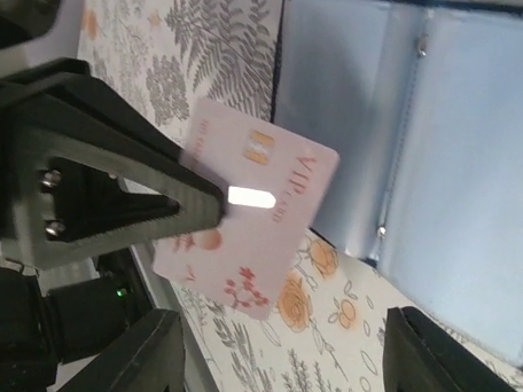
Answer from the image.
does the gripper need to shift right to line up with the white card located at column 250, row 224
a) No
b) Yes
a) No
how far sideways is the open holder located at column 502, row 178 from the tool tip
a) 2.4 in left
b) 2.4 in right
b) 2.4 in right
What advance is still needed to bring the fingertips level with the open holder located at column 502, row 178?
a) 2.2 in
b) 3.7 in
a) 2.2 in
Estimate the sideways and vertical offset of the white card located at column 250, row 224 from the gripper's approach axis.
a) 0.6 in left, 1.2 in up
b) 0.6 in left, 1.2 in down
b) 0.6 in left, 1.2 in down
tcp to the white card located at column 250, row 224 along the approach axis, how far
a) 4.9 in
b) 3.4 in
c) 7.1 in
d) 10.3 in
b) 3.4 in
